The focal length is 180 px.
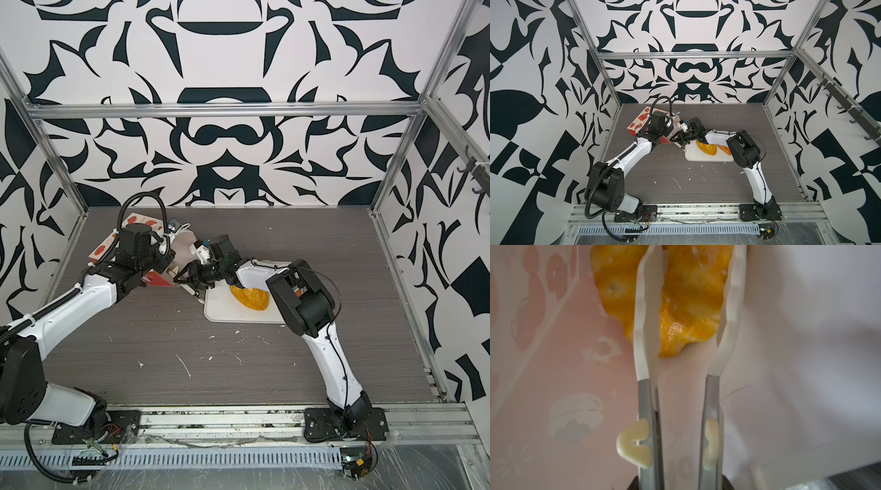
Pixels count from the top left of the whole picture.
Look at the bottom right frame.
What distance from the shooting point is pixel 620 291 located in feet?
0.43

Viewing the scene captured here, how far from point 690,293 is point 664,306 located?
0.067 ft

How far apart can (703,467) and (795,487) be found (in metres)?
0.07

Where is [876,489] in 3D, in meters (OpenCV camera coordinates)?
(0.078, 0.046, 0.073)

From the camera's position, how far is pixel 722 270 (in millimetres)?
112

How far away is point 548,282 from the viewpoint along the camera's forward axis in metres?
0.16

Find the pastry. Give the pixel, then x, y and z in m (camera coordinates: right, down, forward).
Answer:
(693,301), at (0.005, -0.041, 0.124)

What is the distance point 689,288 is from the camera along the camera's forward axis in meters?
0.12

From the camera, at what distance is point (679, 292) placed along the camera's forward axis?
125 millimetres

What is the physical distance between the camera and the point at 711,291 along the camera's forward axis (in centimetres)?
11.9

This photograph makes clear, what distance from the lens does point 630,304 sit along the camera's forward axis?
13.5 cm

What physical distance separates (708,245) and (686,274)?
0.02m

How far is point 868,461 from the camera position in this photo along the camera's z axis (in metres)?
0.08

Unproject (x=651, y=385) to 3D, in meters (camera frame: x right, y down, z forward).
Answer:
(-0.017, 0.009, 0.090)

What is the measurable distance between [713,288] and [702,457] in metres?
0.09
